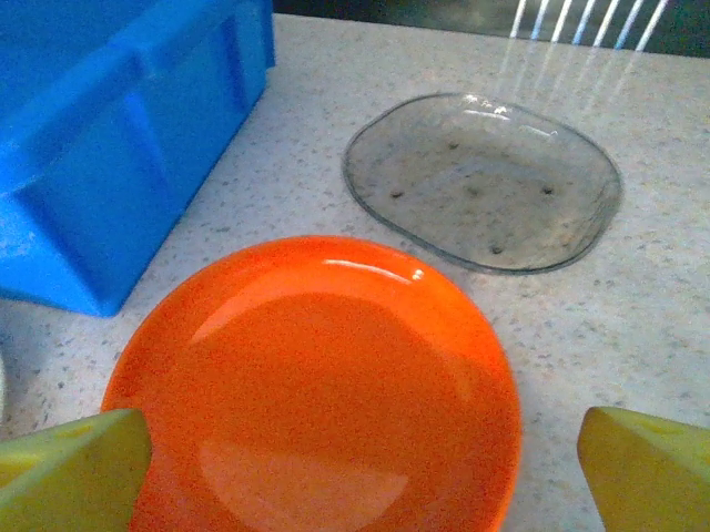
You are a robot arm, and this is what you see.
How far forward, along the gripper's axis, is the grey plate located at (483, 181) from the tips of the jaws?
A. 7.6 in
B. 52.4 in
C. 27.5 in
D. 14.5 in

A. 7.6 in

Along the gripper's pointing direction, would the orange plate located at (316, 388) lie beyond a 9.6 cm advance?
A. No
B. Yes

A. No

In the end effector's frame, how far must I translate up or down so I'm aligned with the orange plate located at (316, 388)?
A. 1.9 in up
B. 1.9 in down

B. 1.9 in down

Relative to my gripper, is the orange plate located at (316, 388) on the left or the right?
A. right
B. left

B. left

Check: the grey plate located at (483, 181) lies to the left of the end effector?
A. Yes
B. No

B. No

